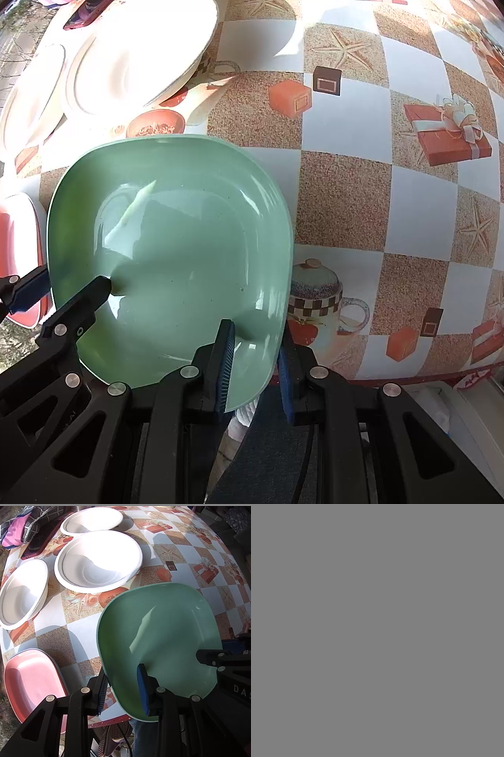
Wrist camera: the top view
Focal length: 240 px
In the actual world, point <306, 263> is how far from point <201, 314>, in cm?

Approx. 9.3 centimetres.

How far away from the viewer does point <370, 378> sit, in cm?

Approx. 20.2 centimetres.

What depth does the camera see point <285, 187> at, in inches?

Approx. 7.1 inches.

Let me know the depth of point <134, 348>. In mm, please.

Approx. 141 millimetres.

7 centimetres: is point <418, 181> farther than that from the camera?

Yes.

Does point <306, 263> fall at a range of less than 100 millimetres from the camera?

No.

